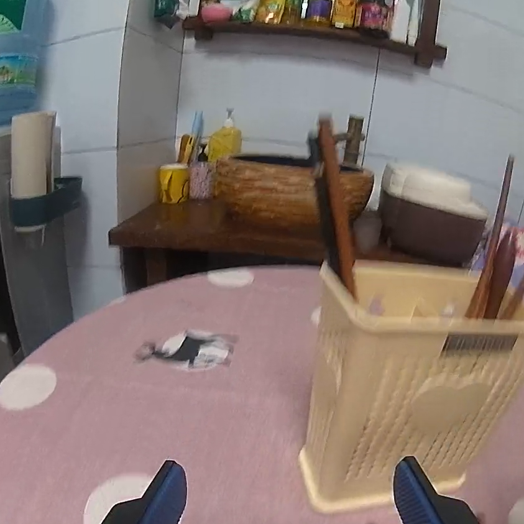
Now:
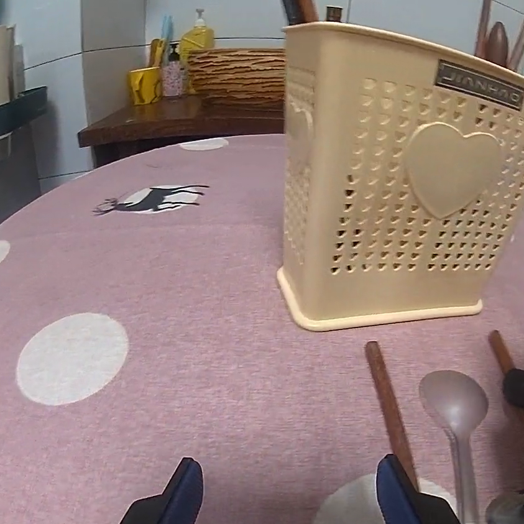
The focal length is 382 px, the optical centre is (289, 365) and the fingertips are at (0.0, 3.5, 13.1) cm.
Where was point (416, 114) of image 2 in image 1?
[424, 373]
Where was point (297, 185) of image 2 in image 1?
[323, 412]
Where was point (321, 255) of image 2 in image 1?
[337, 468]
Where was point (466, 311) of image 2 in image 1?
[451, 486]
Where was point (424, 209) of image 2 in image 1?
[421, 431]
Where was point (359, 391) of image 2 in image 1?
out of view
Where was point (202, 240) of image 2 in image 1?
[234, 410]
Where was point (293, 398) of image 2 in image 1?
out of view
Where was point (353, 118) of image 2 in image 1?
[373, 384]
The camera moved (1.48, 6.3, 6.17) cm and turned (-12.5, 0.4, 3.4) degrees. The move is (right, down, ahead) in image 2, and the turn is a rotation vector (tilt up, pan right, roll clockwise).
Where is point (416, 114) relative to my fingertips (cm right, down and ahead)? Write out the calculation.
In image 1: (424, 373)
Lens distortion: too large to triangulate
Depth by eye ≈ 12.4 cm
Right of the camera ≈ 5.1 cm
Down from the camera ≈ -10.1 cm
From the fingertips = (right, down, depth) - fingertips = (5.1, -10.1, 12.4) - (0.0, 3.5, 13.1) = (5.1, -13.6, -0.7) cm
Between the fingers? no
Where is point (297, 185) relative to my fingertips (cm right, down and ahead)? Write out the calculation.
In image 1: (323, 412)
Lens distortion: too large to triangulate
Depth by eye ≈ 17.1 cm
Right of the camera ≈ 0.4 cm
Down from the camera ≈ -8.7 cm
From the fingertips = (right, down, depth) - fingertips = (0.4, -8.7, 17.1) - (0.0, 3.5, 13.1) = (0.4, -12.2, 4.0) cm
Between the fingers? no
